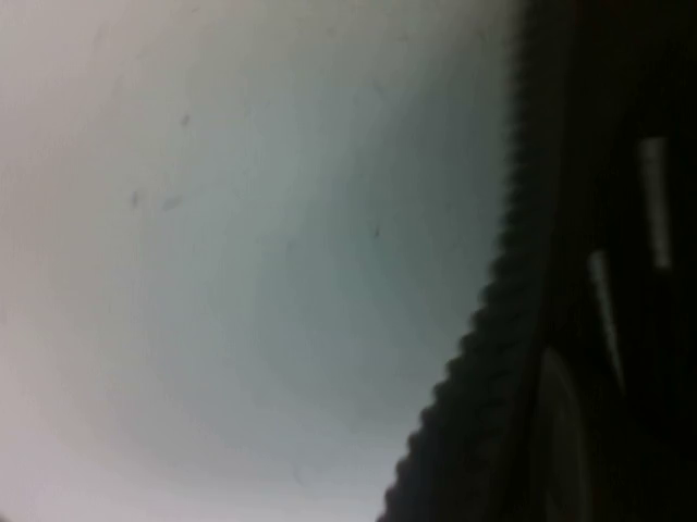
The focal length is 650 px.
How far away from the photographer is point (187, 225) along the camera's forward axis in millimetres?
218

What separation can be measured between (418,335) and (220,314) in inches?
2.70

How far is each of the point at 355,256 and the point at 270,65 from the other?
67 mm

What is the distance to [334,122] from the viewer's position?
0.694 feet

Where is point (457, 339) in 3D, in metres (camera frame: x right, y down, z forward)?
(0.041, 0.025, 0.227)

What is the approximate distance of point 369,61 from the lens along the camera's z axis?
0.207 m

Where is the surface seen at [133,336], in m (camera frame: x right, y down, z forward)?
(-0.071, 0.024, 0.226)

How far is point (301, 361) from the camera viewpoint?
22.8 centimetres

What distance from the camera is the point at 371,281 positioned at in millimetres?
222

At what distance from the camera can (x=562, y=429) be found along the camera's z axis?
8.7 cm

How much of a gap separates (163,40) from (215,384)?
0.377 feet

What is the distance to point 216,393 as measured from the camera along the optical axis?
230mm

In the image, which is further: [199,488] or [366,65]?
[199,488]

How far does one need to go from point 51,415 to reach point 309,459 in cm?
9.2

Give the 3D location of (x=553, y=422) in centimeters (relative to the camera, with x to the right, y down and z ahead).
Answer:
(2.9, 2.1, 8.9)

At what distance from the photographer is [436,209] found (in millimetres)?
218

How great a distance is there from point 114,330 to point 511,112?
5.94 inches

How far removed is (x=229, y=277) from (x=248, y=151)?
43 millimetres

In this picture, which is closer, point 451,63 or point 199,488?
point 451,63

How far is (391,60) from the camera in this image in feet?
0.680

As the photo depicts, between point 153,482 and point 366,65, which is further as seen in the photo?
point 153,482
